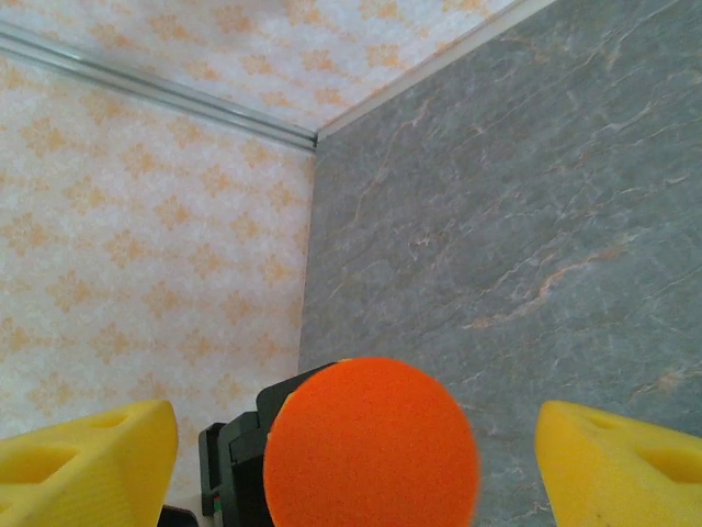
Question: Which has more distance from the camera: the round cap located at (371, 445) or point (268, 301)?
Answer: point (268, 301)

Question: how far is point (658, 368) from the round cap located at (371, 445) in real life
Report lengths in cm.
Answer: about 29.1 cm

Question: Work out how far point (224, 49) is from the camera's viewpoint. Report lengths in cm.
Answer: about 59.8 cm

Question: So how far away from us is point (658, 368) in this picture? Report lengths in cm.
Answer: about 29.8 cm

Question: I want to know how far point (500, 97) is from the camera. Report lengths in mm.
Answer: about 449 mm

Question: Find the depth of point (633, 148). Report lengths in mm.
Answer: about 333 mm

